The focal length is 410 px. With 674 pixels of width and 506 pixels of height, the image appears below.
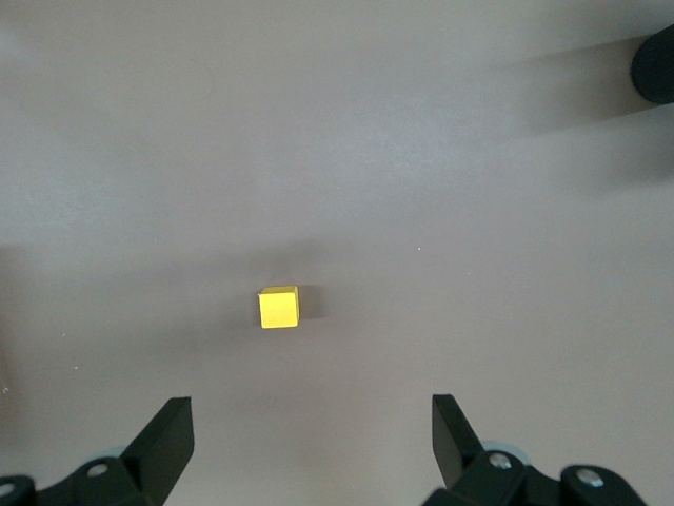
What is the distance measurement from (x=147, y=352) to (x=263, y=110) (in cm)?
40.6

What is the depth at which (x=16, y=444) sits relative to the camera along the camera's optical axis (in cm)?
65.7

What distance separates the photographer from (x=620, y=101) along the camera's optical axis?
1.827ft

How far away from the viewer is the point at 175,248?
601mm

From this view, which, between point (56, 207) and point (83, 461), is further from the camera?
point (83, 461)

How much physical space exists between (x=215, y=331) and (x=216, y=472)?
24.1cm

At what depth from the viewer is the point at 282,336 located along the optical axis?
2.033 feet

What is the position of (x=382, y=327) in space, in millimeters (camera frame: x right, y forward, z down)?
(65, 614, 109)

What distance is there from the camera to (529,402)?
62.8 centimetres

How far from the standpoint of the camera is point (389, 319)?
0.61 metres

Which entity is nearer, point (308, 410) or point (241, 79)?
point (241, 79)

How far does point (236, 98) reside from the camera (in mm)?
566

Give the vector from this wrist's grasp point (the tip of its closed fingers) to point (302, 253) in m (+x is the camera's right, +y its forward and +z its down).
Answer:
(-0.043, 0.435, -0.061)

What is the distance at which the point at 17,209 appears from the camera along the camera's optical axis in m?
0.60

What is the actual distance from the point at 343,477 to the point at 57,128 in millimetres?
683

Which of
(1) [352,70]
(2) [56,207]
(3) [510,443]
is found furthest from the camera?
(3) [510,443]

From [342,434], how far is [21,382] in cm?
51.6

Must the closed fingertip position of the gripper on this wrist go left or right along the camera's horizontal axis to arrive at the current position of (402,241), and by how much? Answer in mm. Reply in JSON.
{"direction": "right", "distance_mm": 103}

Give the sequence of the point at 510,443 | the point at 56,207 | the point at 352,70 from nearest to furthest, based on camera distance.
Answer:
the point at 352,70 → the point at 56,207 → the point at 510,443

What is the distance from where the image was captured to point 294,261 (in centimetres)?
60.1

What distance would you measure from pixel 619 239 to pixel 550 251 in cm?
10.1

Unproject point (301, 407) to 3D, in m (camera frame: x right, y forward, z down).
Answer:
(-0.059, 0.637, 0.239)

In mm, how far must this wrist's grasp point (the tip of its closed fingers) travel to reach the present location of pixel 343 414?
511

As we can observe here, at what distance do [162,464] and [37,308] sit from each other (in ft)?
2.11

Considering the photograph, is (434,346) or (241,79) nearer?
(241,79)

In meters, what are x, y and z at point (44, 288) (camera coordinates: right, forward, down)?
(-0.449, 0.615, 0.051)

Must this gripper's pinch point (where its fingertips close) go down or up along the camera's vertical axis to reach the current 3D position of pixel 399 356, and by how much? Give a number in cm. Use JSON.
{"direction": "down", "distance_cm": 9.6}
